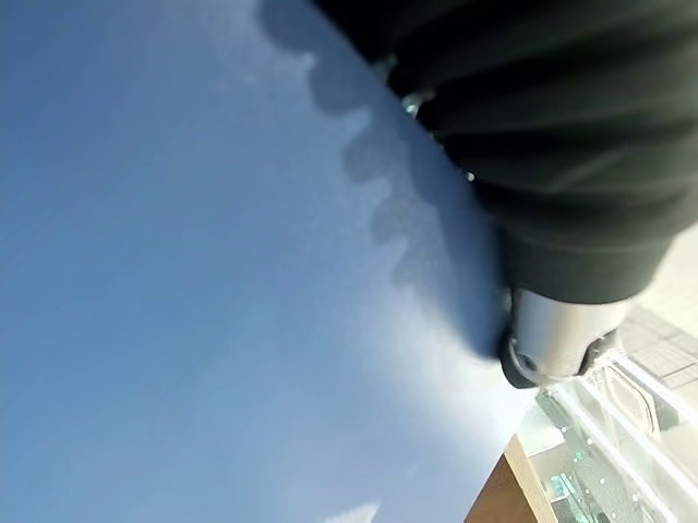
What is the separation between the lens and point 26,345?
8.4 centimetres

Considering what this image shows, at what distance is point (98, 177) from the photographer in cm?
8.4

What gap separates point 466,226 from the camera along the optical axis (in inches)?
4.00

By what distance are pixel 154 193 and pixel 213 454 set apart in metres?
0.088

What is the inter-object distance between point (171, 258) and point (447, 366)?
4.80 inches

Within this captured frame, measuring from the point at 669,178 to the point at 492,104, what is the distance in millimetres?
70

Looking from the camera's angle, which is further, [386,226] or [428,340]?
[428,340]

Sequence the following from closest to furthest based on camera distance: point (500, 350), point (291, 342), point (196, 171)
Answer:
point (196, 171) → point (291, 342) → point (500, 350)

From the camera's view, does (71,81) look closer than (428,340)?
Yes

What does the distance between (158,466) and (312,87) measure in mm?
116

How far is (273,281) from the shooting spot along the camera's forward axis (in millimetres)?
80

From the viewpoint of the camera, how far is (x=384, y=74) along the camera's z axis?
0.074 m

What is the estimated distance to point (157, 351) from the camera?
0.077m

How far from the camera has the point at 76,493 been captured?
0.097m

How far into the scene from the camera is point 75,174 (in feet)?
0.268

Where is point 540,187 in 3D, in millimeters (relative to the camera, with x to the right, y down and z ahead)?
(46, -23, 87)

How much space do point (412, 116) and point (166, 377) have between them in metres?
0.085

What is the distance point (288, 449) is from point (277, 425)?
0.040 feet

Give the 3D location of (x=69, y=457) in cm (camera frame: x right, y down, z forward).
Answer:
(-7.9, 4.9, 9.4)

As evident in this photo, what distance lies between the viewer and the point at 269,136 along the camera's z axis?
7.0cm

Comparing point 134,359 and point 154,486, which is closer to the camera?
point 134,359

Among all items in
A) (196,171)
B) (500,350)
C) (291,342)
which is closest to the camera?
(196,171)

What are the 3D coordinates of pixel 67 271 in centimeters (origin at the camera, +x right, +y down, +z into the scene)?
(-7.2, -0.2, 8.5)
